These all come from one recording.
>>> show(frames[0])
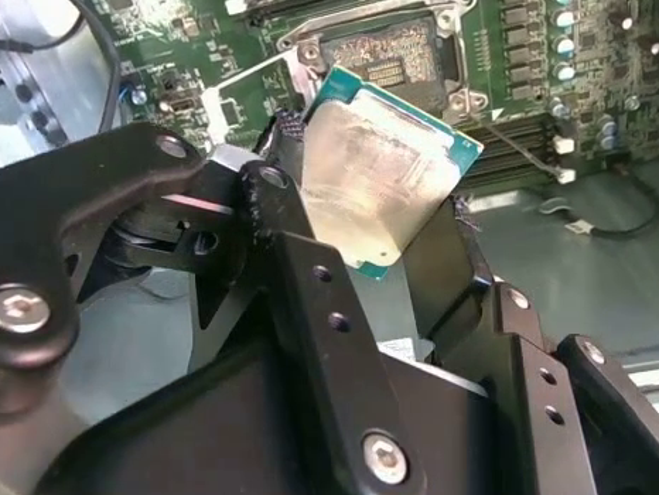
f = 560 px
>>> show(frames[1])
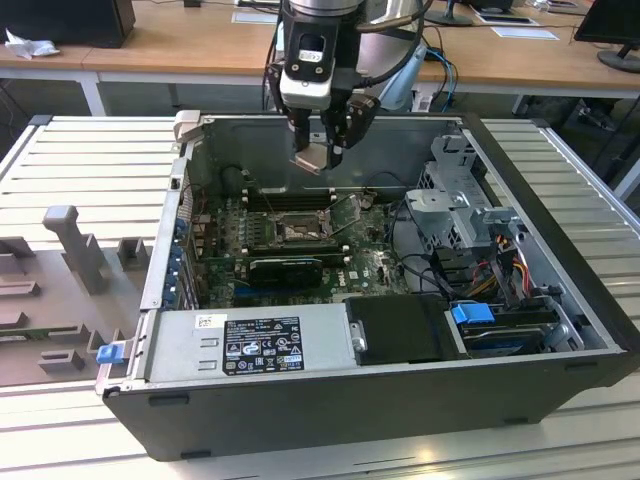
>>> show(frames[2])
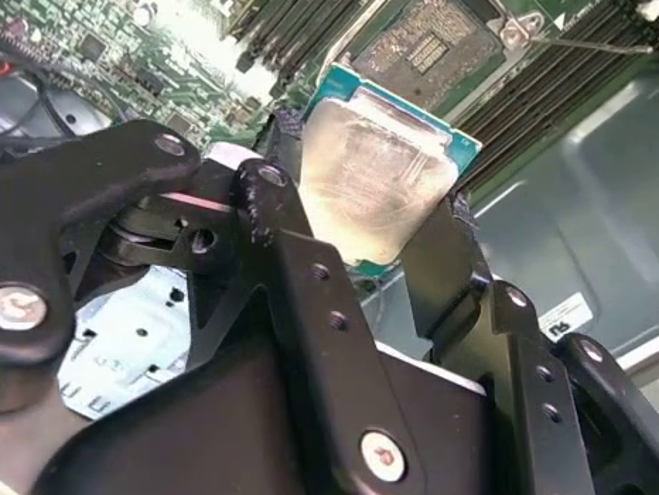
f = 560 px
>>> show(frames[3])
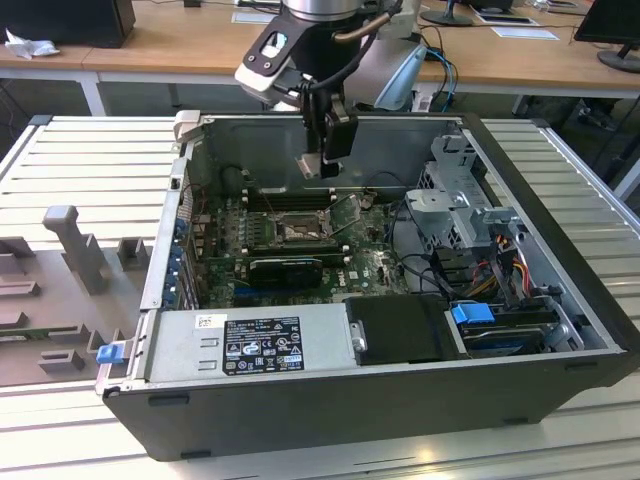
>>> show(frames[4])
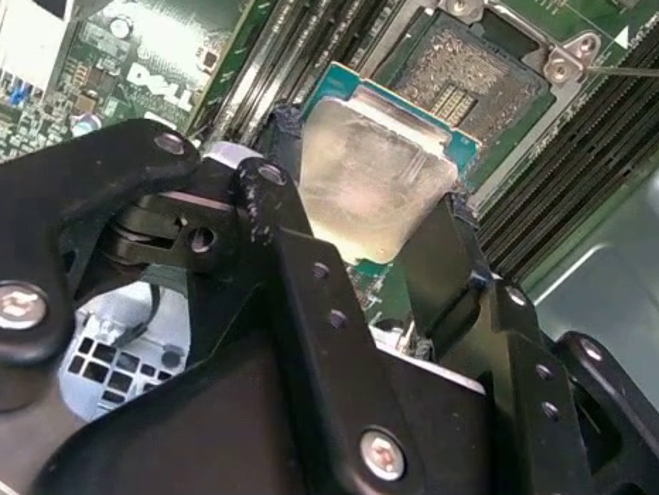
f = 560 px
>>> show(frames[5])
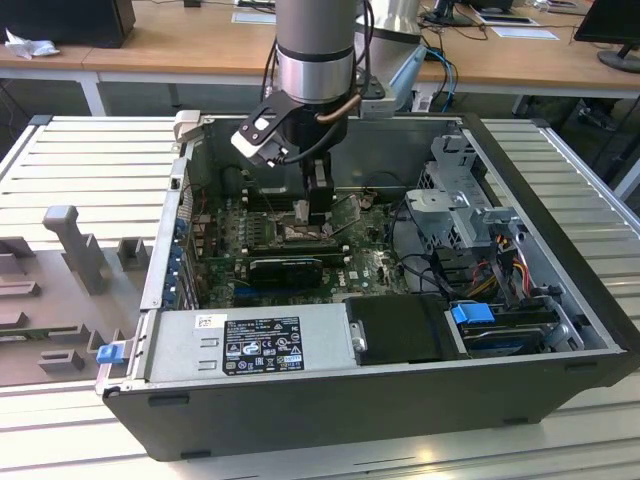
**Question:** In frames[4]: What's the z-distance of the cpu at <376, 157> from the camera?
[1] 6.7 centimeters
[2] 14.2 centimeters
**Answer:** 2

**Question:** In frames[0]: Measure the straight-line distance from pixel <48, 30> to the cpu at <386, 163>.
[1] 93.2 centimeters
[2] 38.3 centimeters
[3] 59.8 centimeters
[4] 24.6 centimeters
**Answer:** 4

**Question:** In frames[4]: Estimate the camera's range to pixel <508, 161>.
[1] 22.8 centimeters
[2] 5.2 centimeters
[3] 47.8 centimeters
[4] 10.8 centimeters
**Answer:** 1

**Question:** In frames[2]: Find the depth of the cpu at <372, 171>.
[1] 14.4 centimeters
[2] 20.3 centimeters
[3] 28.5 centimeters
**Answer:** 1

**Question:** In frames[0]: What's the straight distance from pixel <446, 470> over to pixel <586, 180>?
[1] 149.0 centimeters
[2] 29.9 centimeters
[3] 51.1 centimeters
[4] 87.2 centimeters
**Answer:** 2

